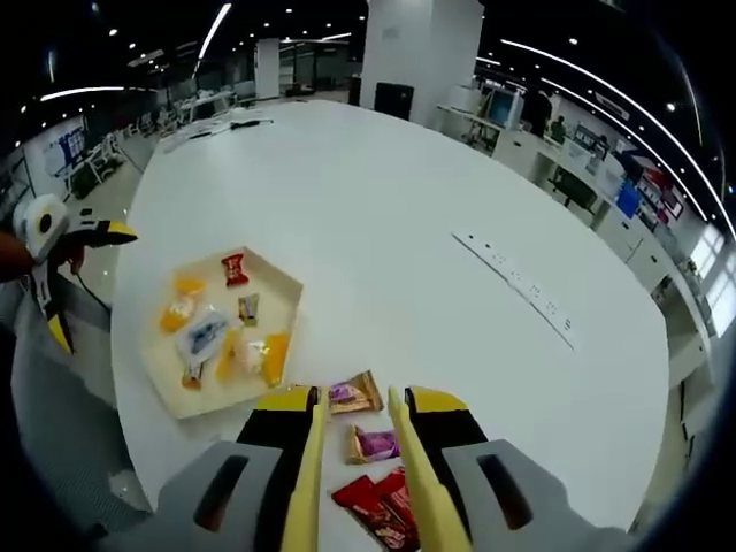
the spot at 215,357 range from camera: 0.216 meters
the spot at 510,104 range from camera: 1.380 meters
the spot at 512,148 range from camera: 1.595 meters
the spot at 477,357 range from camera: 0.253 meters
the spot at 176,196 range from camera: 0.439 meters
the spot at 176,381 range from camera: 0.189 meters
